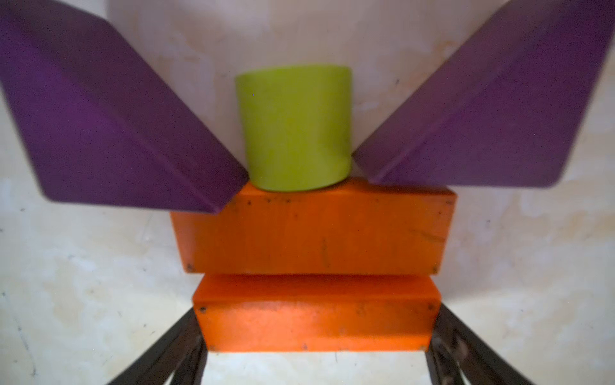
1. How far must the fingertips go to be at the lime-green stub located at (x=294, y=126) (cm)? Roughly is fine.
8 centimeters
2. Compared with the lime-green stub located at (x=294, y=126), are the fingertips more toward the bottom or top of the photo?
bottom
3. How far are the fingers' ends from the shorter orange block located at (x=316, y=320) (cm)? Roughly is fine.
2 centimeters
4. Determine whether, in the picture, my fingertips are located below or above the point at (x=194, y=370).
above
